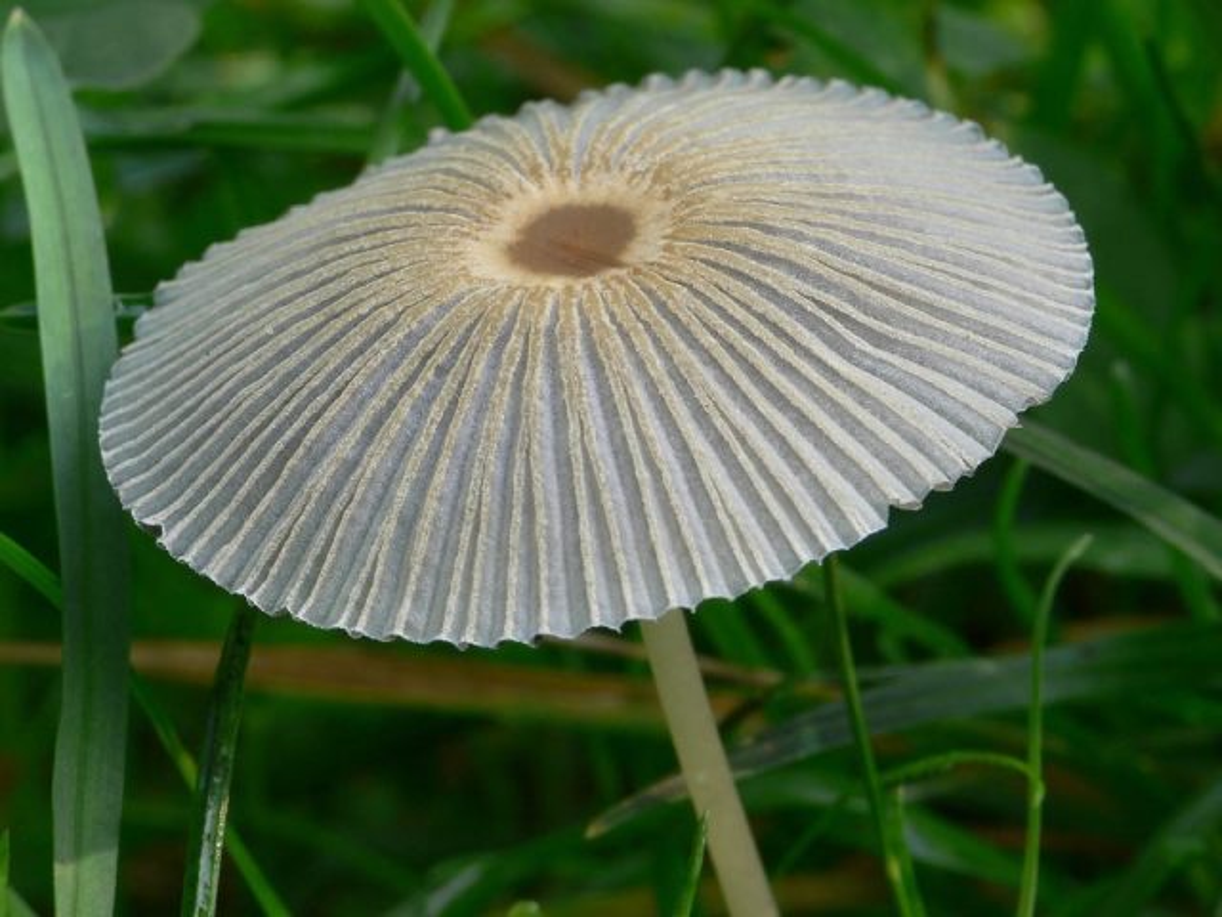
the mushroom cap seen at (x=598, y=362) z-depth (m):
0.064
